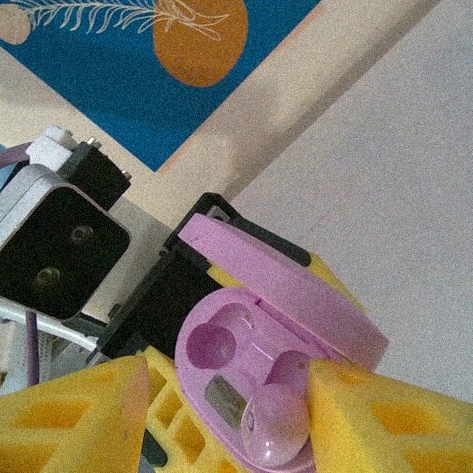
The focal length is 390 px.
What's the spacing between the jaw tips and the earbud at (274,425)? I estimate 0.6 inches.
